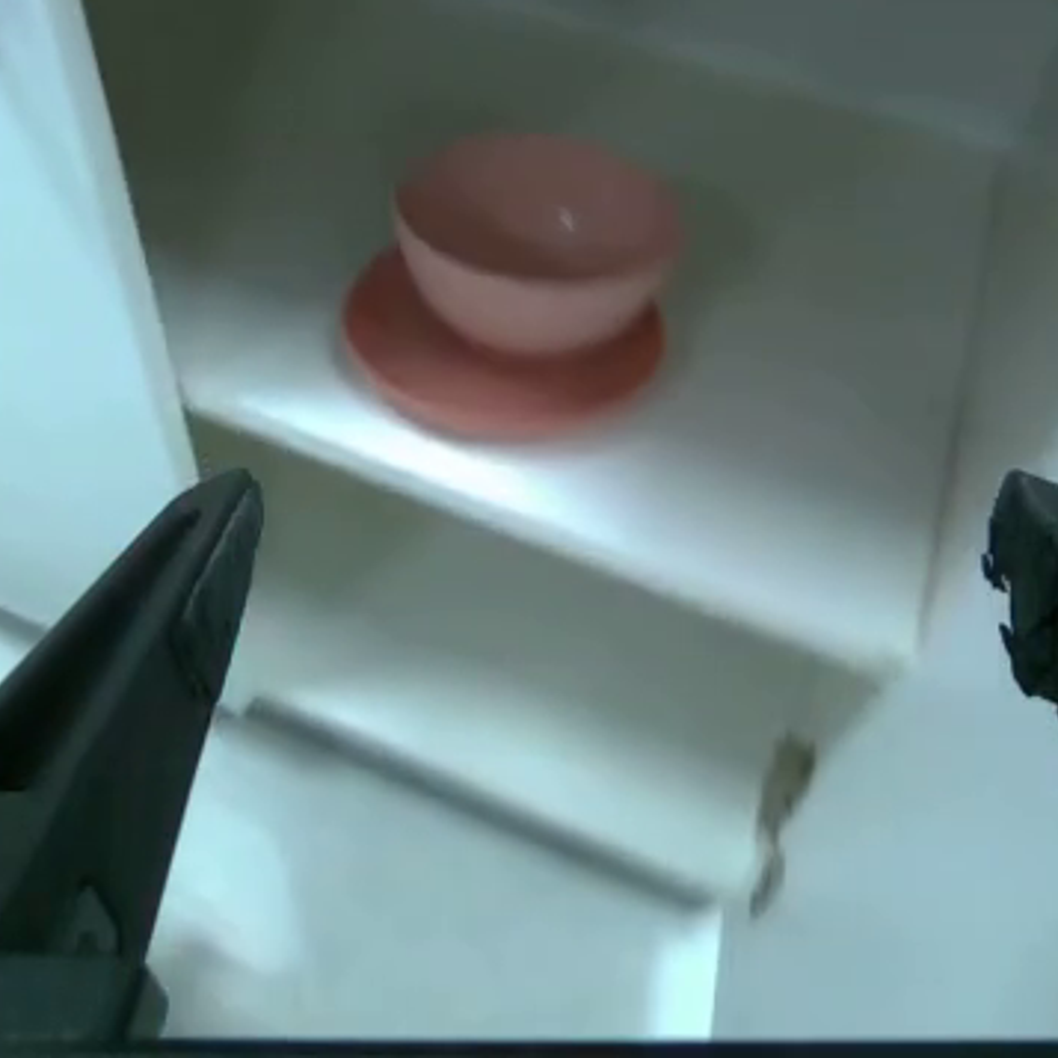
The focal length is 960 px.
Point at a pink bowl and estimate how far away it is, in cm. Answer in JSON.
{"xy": [534, 223], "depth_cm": 51.0}
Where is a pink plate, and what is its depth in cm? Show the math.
Pixel: (475, 392)
Endpoints: (345, 323), (636, 391)
Size in pixels = sqrt((636 - 345)**2 + (391 - 323)**2) = 299 px
True size ~ 15.1 cm
Depth = focal length * true size / size in pixels = 960 * 15.1 / 299 = 48.5 cm
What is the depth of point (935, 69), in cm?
70.4
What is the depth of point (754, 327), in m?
0.528
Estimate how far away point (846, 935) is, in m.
0.406
